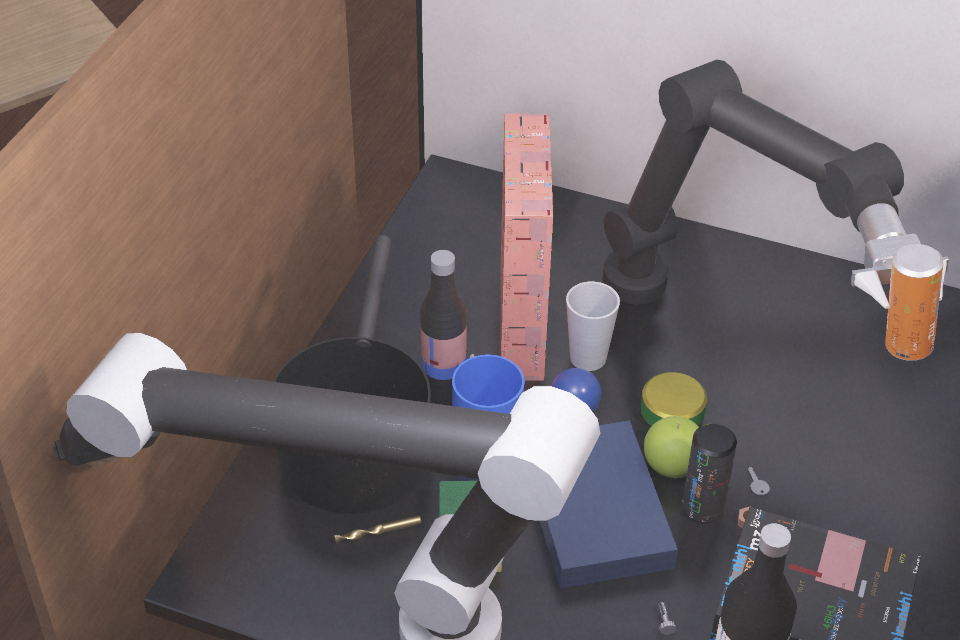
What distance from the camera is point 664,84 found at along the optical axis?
1.961 metres

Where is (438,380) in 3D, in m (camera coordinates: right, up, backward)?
(-0.055, -0.080, -2.112)

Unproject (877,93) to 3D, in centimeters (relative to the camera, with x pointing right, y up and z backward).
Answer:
(52.9, 30.2, -213.3)

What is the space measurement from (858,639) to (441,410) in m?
0.576

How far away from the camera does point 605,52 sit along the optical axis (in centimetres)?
225.1

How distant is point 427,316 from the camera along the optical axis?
204.3 cm

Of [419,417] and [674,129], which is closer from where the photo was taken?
[419,417]

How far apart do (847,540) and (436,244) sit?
771 mm

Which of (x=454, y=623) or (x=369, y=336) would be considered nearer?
(x=454, y=623)

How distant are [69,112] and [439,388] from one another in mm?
635

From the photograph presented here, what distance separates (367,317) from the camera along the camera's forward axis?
6.815 ft

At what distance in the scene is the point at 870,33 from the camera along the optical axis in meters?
2.076

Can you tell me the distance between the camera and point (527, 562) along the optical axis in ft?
6.405

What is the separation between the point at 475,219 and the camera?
7.862 feet

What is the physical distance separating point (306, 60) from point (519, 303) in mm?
526

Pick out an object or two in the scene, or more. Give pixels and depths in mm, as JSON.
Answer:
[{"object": "can", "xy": [673, 398], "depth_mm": 2098}, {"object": "box", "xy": [526, 242], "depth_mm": 1986}]

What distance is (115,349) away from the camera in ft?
5.610

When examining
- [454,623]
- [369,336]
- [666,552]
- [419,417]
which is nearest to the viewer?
[419,417]
